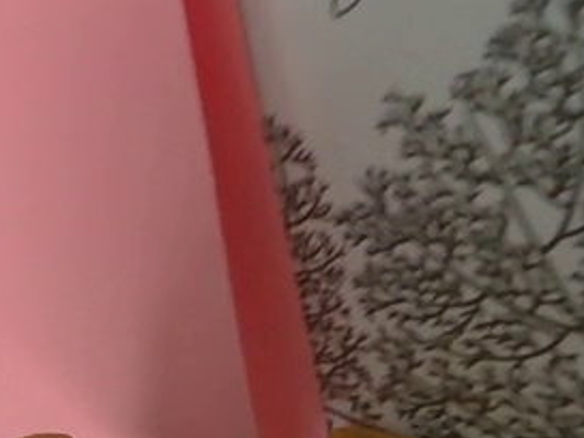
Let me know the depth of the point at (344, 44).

7.6 cm

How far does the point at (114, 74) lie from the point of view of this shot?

9.4 cm

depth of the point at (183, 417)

11.1 cm

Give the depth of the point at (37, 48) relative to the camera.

10.1 cm

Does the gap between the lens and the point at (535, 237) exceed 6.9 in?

no

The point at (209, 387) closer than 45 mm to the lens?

no

